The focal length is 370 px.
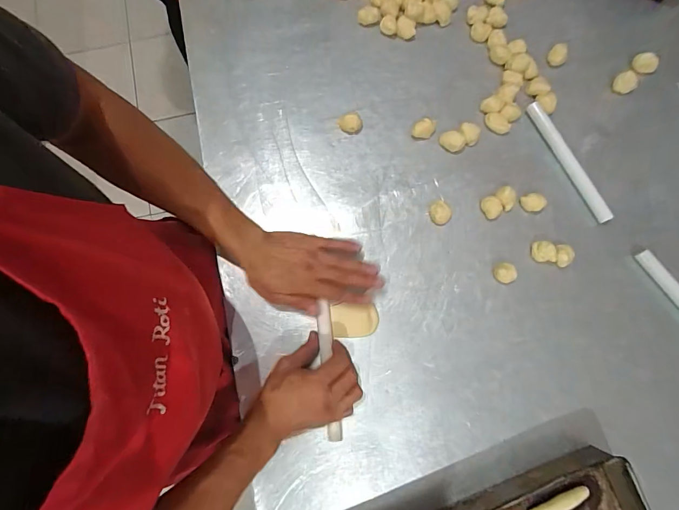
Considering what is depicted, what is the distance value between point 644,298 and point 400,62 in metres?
0.52

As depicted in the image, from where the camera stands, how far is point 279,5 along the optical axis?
63.9cm

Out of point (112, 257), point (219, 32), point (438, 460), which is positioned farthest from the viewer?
point (219, 32)

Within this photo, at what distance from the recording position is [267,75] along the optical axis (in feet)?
2.02

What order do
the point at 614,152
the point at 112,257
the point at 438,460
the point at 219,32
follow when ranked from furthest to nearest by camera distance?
the point at 219,32, the point at 614,152, the point at 438,460, the point at 112,257

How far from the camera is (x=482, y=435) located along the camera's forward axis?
19.86 inches

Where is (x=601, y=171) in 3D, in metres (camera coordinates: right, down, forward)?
(0.406, -0.130, 0.569)

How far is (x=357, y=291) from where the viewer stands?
51.9 centimetres

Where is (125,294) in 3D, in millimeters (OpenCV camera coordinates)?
(-156, 28, 266)

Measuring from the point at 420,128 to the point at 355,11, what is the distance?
0.816 ft

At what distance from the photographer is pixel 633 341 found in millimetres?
525

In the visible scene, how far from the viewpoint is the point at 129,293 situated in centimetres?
27.1

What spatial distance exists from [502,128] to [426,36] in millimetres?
209

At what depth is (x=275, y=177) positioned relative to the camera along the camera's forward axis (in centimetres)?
58.1

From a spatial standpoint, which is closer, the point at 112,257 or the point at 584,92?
the point at 112,257

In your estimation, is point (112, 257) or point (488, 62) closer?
point (112, 257)

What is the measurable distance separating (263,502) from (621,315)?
22.57 inches

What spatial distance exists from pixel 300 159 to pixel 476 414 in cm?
45.5

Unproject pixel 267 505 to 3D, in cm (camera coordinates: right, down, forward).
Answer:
(-9.8, 34.3, 50.2)

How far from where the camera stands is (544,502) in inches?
19.12

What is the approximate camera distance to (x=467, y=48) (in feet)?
2.04

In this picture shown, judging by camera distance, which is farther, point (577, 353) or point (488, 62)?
point (488, 62)

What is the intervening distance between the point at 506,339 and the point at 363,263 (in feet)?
0.77
